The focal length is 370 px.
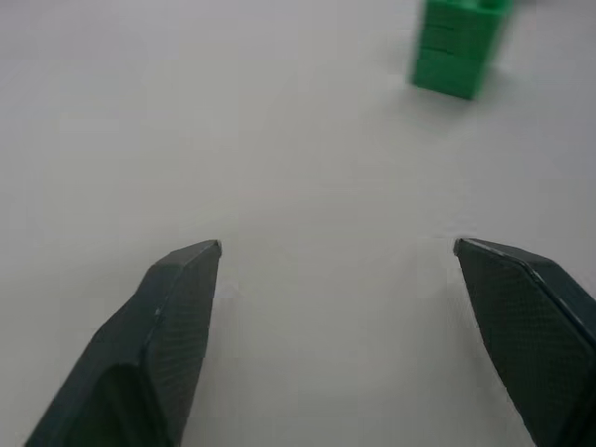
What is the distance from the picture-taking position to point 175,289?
68 millimetres

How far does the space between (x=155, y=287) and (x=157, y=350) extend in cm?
1.2

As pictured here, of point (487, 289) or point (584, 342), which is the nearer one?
point (584, 342)

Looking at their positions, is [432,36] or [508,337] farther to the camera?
[432,36]

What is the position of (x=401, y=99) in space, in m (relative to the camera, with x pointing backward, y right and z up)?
(-0.153, 0.043, 0.053)

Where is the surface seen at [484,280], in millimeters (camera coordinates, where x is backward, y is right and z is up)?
(-85, 44, -13)

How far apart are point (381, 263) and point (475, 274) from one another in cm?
2.5

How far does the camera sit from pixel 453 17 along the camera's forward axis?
12.8 cm

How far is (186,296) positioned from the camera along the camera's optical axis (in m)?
0.074

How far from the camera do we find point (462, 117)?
14.6cm

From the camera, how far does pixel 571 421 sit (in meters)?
0.061

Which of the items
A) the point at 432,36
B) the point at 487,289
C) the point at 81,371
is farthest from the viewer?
the point at 432,36

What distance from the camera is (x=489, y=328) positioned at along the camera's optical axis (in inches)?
3.28

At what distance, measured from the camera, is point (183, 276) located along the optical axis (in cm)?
7.3

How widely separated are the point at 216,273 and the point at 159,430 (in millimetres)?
38

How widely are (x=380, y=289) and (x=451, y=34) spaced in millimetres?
99

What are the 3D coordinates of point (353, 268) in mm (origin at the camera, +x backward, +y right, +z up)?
(-105, 16, -13)

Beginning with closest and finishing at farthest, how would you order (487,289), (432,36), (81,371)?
(81,371), (487,289), (432,36)

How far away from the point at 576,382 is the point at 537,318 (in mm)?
12

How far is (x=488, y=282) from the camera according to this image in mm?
84

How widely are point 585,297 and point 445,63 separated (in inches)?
4.35

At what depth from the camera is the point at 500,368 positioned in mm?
79
